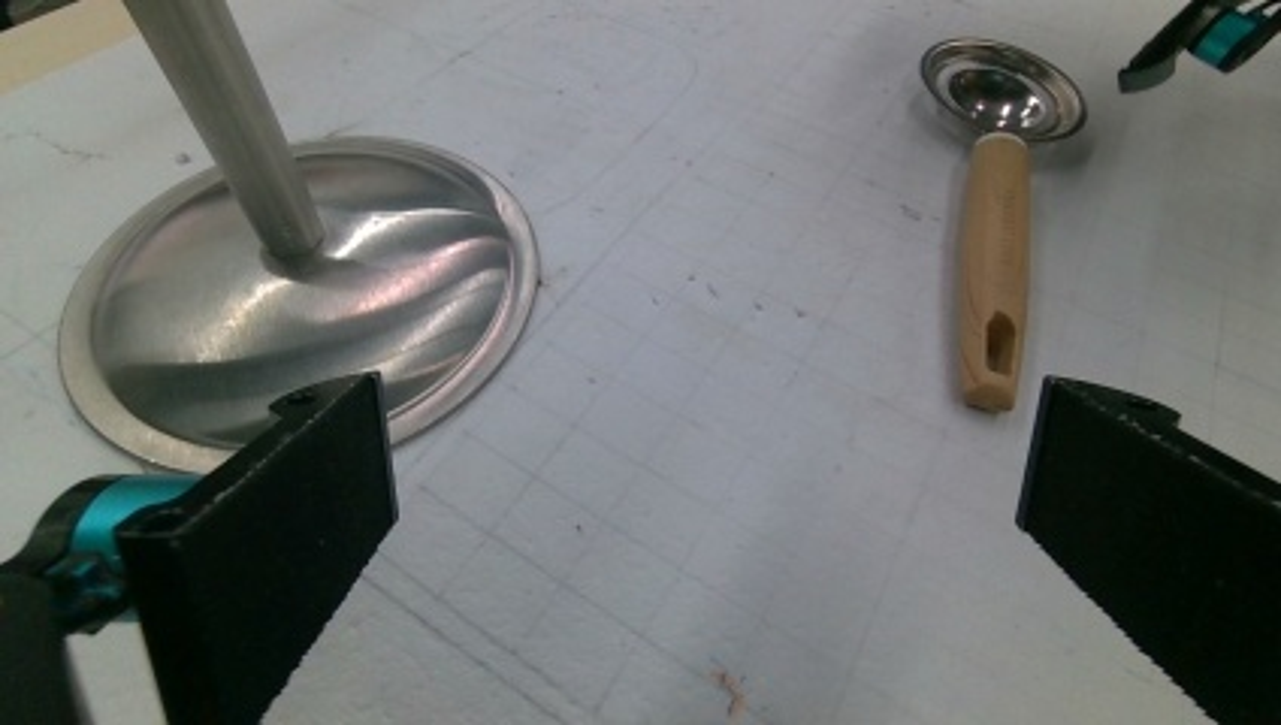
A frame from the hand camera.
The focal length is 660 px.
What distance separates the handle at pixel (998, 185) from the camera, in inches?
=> 9.4 inches.
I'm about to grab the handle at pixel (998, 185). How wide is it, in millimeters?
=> 20 millimeters.
